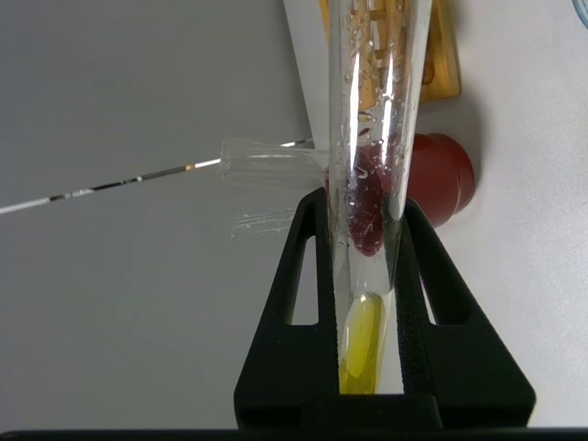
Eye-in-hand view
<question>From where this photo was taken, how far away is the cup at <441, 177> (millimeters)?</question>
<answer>Approx. 276 millimeters.</answer>
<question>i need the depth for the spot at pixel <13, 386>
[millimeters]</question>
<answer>Approx. 357 millimeters.</answer>
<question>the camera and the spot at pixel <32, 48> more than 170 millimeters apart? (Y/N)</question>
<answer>Y.</answer>
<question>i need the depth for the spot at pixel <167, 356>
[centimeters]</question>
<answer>Approx. 42.0 centimeters.</answer>
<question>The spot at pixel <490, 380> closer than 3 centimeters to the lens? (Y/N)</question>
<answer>N.</answer>
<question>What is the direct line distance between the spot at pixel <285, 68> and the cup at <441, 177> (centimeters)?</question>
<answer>Approx. 26.2 centimeters.</answer>
